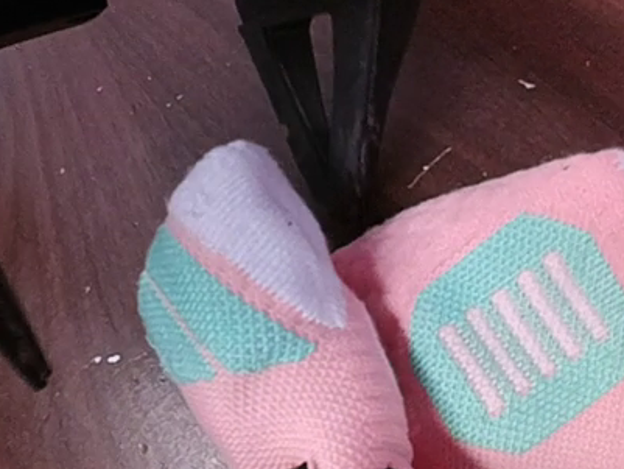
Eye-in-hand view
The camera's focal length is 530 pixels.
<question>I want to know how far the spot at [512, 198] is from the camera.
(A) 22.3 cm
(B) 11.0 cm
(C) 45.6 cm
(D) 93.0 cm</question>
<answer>(B)</answer>
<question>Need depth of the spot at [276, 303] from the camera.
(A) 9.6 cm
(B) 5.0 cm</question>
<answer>(A)</answer>
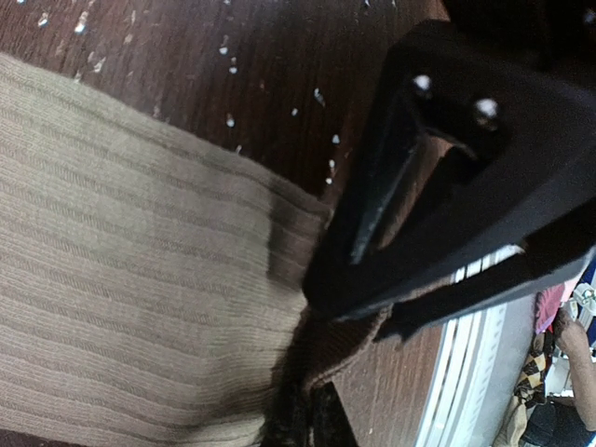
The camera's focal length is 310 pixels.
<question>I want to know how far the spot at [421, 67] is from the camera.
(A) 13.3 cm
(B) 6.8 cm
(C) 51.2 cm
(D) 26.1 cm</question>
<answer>(B)</answer>
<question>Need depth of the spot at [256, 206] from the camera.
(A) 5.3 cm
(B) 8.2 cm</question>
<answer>(B)</answer>
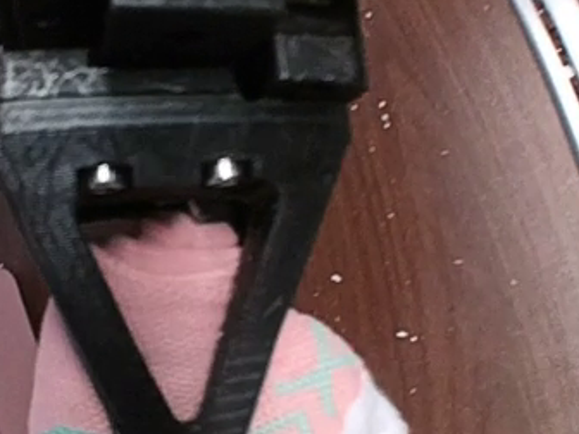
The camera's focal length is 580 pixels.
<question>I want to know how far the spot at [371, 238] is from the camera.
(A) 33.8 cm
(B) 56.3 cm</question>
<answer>(A)</answer>
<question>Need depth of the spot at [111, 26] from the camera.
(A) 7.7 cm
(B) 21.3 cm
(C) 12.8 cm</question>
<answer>(A)</answer>
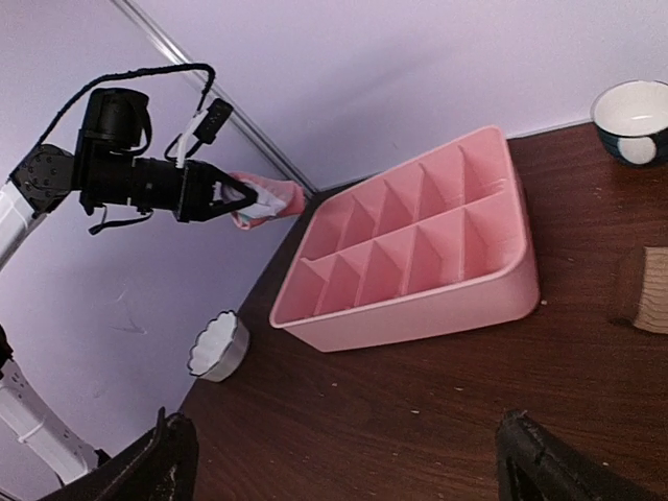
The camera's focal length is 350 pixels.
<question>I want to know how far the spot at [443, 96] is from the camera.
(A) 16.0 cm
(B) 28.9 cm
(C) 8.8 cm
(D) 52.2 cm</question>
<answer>(D)</answer>
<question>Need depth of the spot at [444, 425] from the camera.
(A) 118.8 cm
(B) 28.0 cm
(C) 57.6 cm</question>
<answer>(B)</answer>
